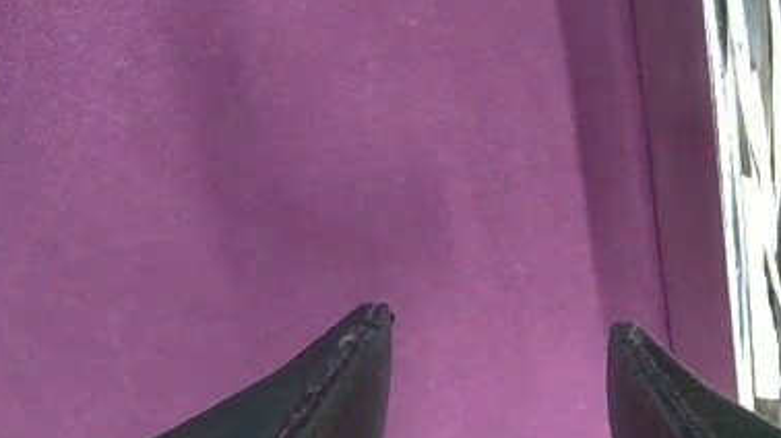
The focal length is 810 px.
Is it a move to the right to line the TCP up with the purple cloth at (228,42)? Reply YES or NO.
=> NO
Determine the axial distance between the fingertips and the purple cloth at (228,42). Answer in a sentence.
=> Moving straight along its axis, the tool tip reaches the level of the purple cloth at (228,42) after 5.6 cm.
